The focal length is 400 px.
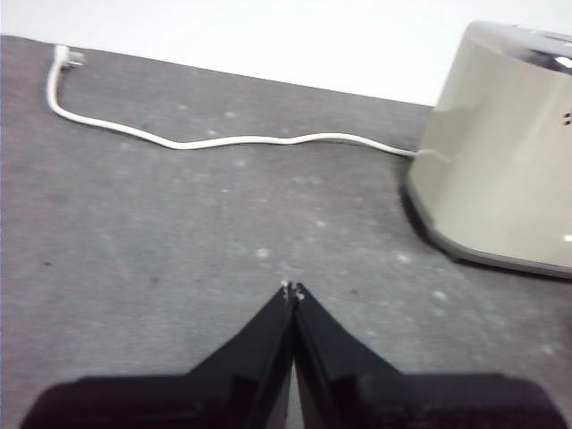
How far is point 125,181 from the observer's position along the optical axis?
379 mm

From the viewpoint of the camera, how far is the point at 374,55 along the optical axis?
28.84 inches

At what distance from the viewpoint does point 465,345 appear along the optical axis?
28.5 cm

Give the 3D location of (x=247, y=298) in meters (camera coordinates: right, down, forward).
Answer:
(-0.032, 0.059, 0.287)

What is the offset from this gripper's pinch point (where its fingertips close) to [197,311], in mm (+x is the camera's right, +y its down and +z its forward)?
(-64, 34, 146)

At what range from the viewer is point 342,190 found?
438mm

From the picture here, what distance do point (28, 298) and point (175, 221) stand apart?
0.396 ft

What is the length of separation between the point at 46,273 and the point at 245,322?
5.44 inches

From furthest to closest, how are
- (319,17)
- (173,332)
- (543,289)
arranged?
(319,17) → (543,289) → (173,332)

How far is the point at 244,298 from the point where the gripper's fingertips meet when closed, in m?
0.169

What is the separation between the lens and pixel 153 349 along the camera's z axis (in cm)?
24.1

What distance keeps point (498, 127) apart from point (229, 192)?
237mm

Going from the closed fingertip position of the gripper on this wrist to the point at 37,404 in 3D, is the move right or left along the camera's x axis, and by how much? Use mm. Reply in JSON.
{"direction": "left", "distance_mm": 35}

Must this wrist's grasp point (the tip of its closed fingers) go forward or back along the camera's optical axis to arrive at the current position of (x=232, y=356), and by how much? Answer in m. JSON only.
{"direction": "back", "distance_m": 0.037}

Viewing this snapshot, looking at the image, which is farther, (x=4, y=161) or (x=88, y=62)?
(x=88, y=62)

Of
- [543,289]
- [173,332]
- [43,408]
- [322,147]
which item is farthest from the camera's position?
[322,147]

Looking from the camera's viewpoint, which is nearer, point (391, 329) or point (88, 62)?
point (391, 329)

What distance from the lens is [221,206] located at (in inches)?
14.68

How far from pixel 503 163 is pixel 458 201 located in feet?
0.157

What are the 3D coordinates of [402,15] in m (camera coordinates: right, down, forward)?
(0.187, -0.341, 0.696)

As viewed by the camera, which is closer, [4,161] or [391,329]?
[391,329]

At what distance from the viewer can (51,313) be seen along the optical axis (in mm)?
249

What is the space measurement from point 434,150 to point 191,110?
0.327m

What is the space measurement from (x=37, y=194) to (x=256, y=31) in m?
0.486

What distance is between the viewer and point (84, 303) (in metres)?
0.259

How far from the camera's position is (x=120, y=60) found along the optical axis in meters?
0.669

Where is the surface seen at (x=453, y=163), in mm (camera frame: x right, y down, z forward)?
(134, -43, 339)
